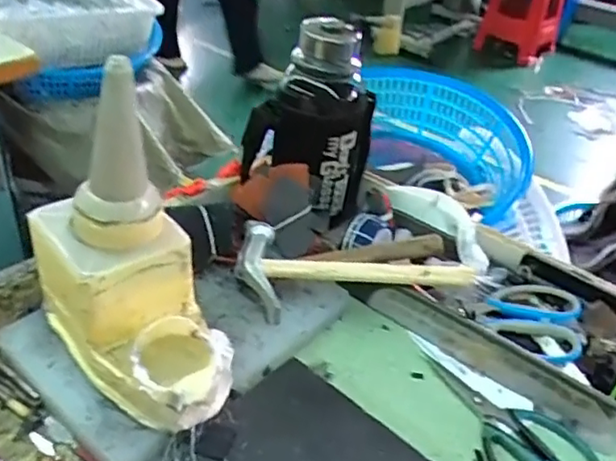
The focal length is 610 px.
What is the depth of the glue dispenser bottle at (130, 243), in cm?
49.4
